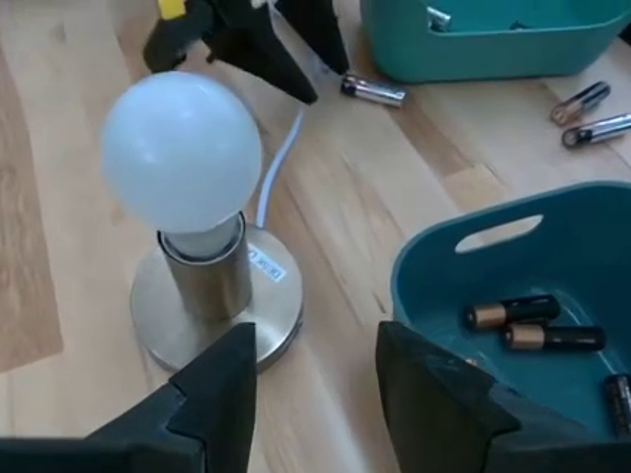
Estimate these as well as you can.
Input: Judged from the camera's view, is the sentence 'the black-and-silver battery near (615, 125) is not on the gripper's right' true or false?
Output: false
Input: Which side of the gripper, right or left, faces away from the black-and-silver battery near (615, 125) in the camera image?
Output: left
